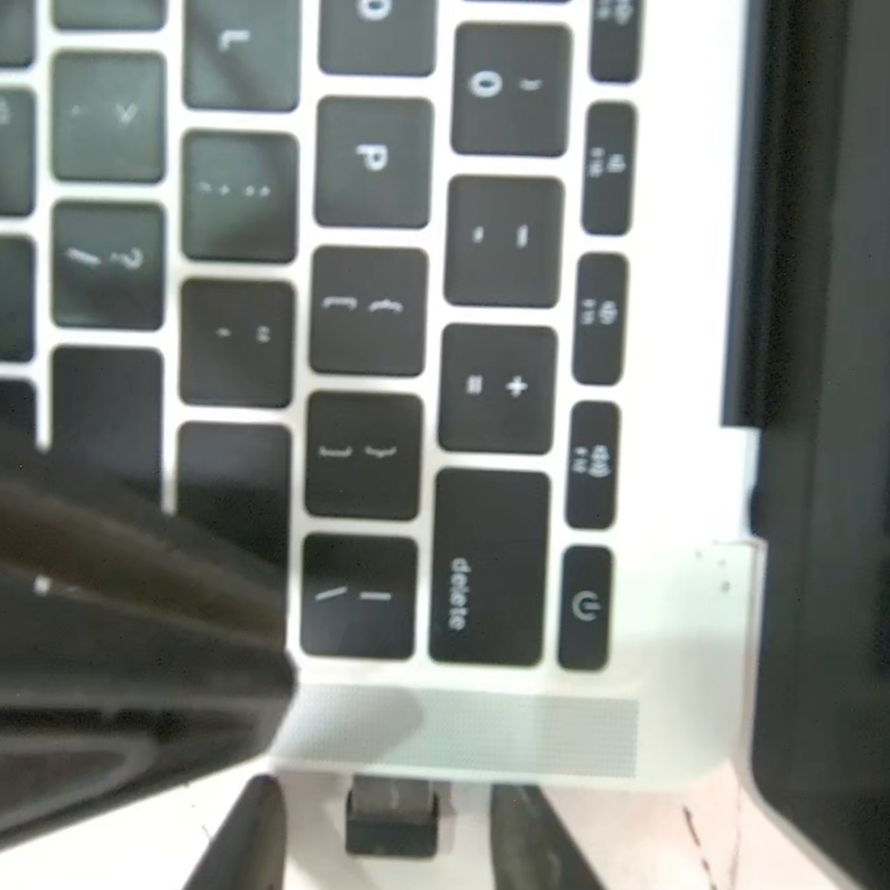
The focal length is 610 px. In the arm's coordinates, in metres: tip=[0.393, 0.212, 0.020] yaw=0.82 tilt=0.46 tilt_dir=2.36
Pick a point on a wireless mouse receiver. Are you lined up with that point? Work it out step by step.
Wireless mouse receiver: at (392, 817)
Spot straight below the gripper: (386, 808)
Offset right in the picture ~ 0.000 m
Offset up in the picture ~ 0.000 m
Picture right, in the arm's axes = (cos(yaw), sin(yaw)) = (cos(0.82), sin(0.82)) = (0.682, 0.731)
Picture up, in the arm's axes = (-sin(yaw), cos(yaw)) = (-0.731, 0.682)
Move = offset right * picture right + offset up * picture up = 0.000 * (0.682, 0.731) + 0.000 * (-0.731, 0.682) = (0.000, 0.000) m
Target = tip + move = (0.393, 0.212) + (0.000, 0.000) = (0.393, 0.212) m
Distance to move = sqrt(0.000**2 + 0.000**2) = 0.000 m
Lined up (within 0.02 m)? 0.000 < 0.02, so yes
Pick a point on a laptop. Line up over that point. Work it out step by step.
Laptop: at (686, 646)
Spot straight below the gripper: (386, 808)
Offset right in the picture ~ 0.043 m
Offset up in the picture ~ 0.025 m
Picture right, in the arm's axes = (cos(yaw), sin(yaw)) = (cos(0.82), sin(0.82)) = (0.682, 0.731)
Picture up, in the arm's axes = (-sin(yaw), cos(yaw)) = (-0.731, 0.682)
Move = offset right * picture right + offset up * picture up = 0.043 * (0.682, 0.731) + 0.025 * (-0.731, 0.682) = (0.011, 0.048) m
Target = tip + move = (0.393, 0.212) + (0.011, 0.048) = (0.404, 0.260) m
Distance to move = sqrt(0.011**2 + 0.048**2) = 0.049 m
Already lined up (within 0.02 m)? 0.049 >= 0.02, so no
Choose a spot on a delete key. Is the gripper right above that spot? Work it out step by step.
Delete key: at (491, 569)
Spot straight below the gripper: (386, 808)
Offset right in the picture ~ 0.015 m
Offset up in the picture ~ 0.037 m
Picture right, in the arm's axes = (cos(yaw), sin(yaw)) = (cos(0.82), sin(0.82)) = (0.682, 0.731)
Picture up, in the arm's axes = (-sin(yaw), cos(yaw)) = (-0.731, 0.682)
Move = offset right * picture right + offset up * picture up = 0.015 * (0.682, 0.731) + 0.037 * (-0.731, 0.682) = (-0.017, 0.036) m
Target = tip + move = (0.393, 0.212) + (-0.017, 0.036) = (0.376, 0.248) m
Distance to move = sqrt((-0.017)**2 + 0.036**2) = 0.040 m
Lined up (within 0.02 m)? 0.040 >= 0.02, so no
